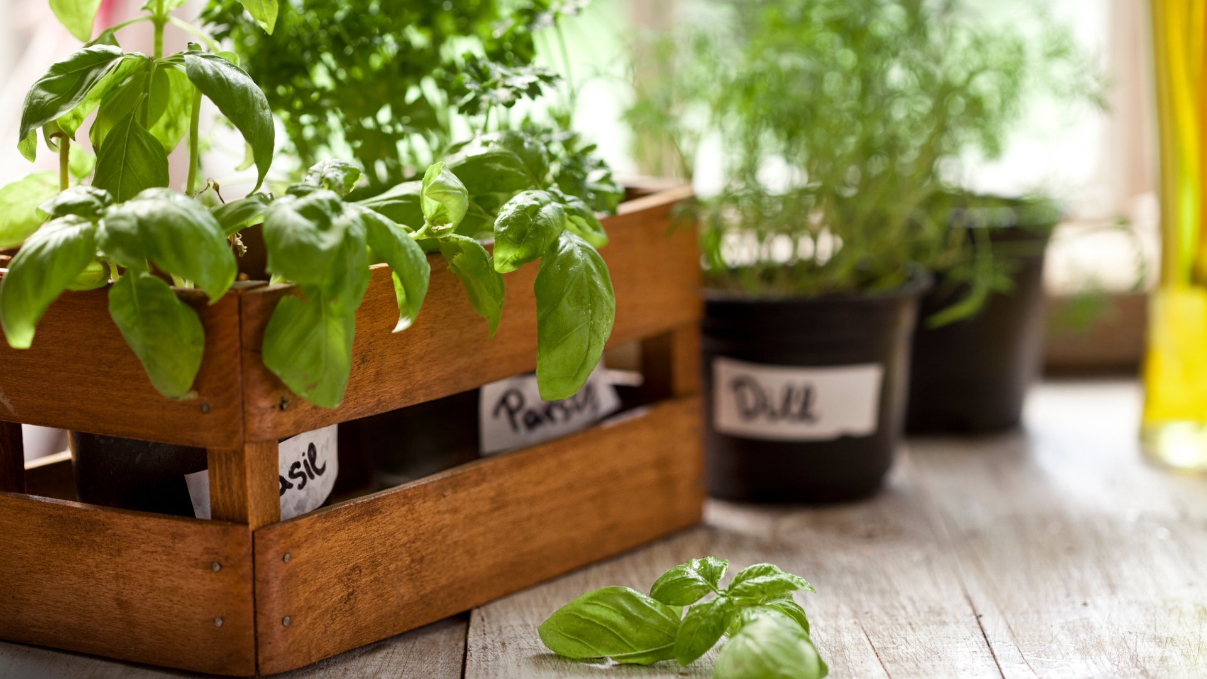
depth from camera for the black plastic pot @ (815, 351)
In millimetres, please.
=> Approx. 955 mm.
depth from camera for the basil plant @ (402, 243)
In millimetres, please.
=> Approx. 709 mm.
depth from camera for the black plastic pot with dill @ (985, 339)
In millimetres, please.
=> Approx. 1110 mm.
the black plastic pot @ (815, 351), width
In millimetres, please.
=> Approx. 124 mm.
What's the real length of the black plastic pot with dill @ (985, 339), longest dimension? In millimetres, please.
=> Approx. 154 mm.
